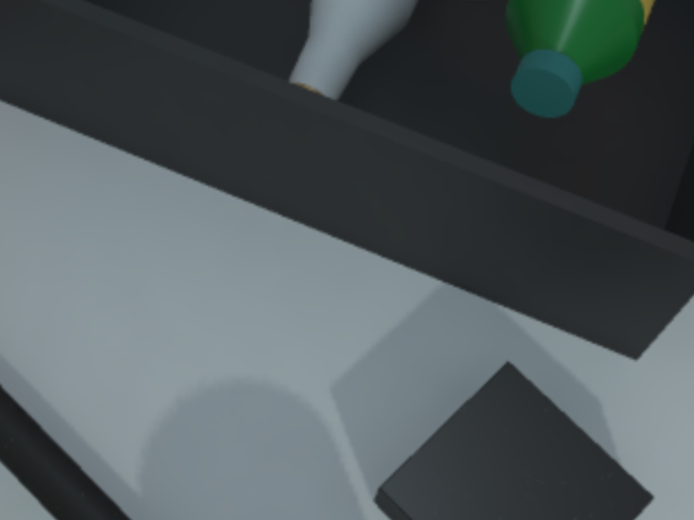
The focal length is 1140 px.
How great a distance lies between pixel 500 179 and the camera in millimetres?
513

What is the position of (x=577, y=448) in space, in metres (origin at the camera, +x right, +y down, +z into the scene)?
(0.113, 0.092, 0.555)

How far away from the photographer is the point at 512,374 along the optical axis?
1.867 feet

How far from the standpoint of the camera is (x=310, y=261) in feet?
2.04

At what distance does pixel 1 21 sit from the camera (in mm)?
571

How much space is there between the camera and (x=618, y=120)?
2.198ft

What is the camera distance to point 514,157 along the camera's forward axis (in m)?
0.66

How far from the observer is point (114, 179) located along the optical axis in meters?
0.64

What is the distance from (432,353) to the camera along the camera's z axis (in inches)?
23.80

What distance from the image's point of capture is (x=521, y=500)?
54.2cm
